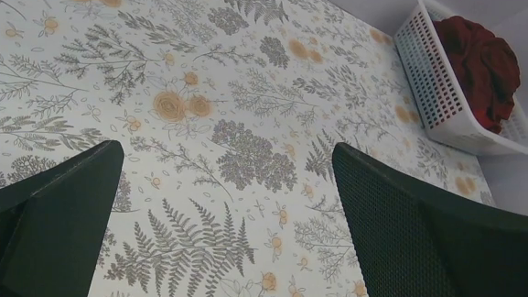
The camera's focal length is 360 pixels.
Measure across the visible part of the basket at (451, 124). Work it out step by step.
Actual size: about 32.9 cm
Edges: (404, 24), (499, 154)
Size in the image = sqrt((499 - 404)^2 + (154 - 24)^2) = 161 px
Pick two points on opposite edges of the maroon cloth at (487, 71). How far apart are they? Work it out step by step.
Actual size: about 23.5 cm
Edges: (465, 19), (508, 117)
Size in the image = sqrt((508 - 465)^2 + (117 - 19)^2) = 107 px
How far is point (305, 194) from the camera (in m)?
0.466
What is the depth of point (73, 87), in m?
0.367
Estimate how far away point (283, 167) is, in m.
0.467
